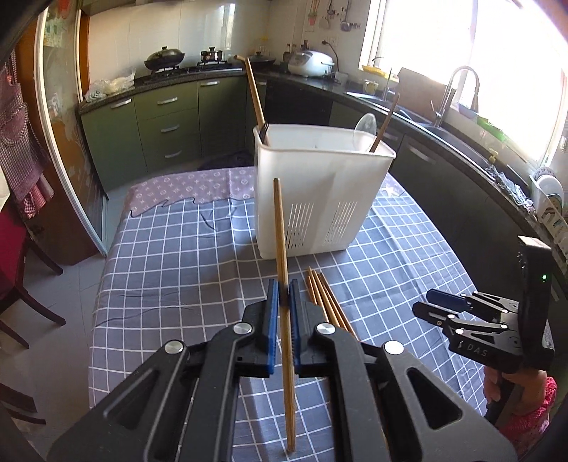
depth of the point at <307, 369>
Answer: The depth is 6.8 cm.
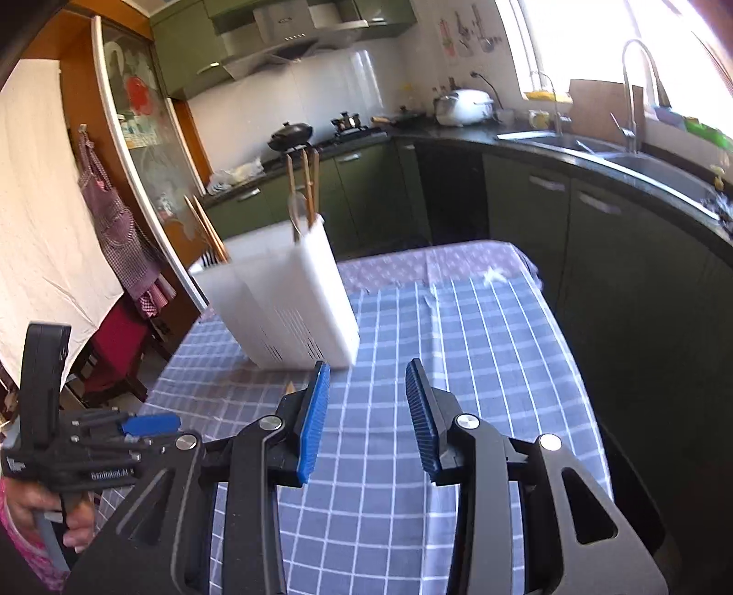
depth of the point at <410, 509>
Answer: The depth is 17.4 cm.
